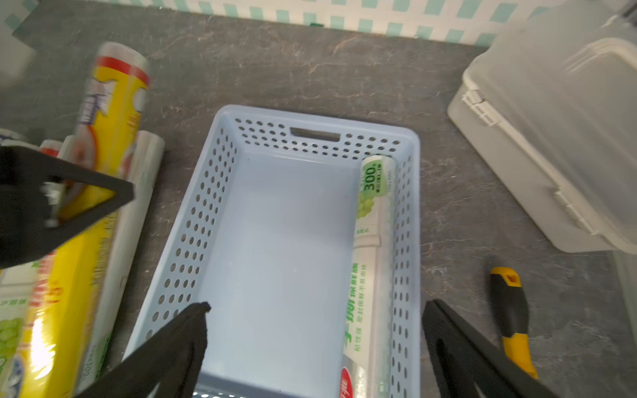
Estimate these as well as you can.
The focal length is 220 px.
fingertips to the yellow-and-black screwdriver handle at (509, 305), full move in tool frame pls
222mm right / 132mm down / 113mm forward
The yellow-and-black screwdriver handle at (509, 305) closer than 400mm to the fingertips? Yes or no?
yes
